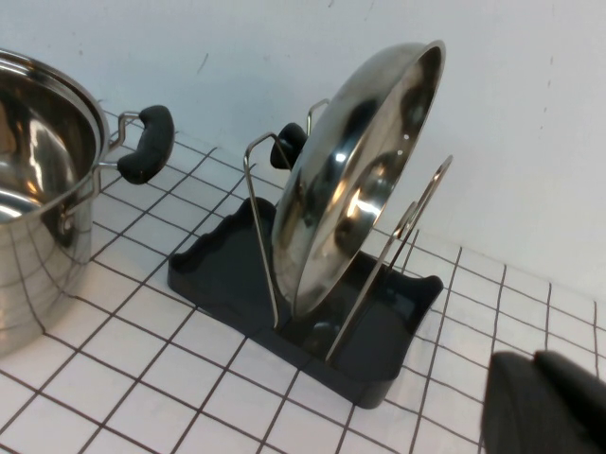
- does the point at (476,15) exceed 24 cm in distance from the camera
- yes
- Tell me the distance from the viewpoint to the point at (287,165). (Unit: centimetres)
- 42.2 cm
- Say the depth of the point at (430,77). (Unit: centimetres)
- 42.1 cm
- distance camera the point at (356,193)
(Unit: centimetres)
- 49.2 cm
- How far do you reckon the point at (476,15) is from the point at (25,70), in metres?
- 0.369 m
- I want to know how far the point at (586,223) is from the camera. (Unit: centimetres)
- 56.2 cm
